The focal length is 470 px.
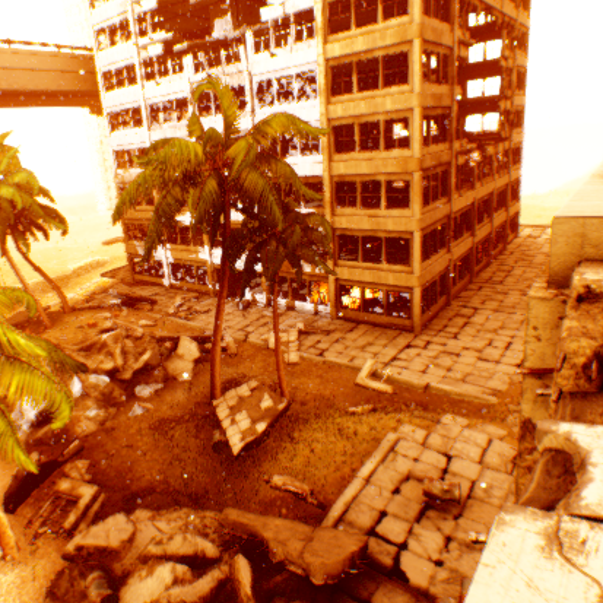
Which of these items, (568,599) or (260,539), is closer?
(568,599)

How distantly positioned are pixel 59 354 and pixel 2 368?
258 centimetres

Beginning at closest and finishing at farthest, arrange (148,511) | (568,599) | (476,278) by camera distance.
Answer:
(568,599), (148,511), (476,278)

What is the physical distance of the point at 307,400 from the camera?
20.2 m

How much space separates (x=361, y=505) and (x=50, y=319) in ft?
90.8

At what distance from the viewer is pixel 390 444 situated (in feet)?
53.4

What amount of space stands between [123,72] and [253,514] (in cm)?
3590

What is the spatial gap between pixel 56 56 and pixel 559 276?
136ft

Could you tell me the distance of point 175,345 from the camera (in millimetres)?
25047

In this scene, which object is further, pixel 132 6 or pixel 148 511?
pixel 132 6

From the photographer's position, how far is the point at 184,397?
20.5m

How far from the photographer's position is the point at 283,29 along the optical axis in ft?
98.9

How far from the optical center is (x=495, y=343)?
2519 cm

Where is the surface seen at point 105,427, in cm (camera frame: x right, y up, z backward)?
(-795, -504, -1831)

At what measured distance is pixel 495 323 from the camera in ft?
90.2

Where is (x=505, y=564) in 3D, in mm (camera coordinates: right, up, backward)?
(554, -727, -1464)

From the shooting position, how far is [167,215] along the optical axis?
15802 mm

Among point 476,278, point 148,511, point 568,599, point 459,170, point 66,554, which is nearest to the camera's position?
point 568,599

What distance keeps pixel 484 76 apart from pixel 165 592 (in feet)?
151

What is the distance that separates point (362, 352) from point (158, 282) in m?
20.2

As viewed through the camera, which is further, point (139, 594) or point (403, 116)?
point (403, 116)

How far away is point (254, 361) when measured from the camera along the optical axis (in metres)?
24.3

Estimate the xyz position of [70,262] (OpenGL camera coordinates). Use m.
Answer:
(-25.74, 4.38, -48.66)
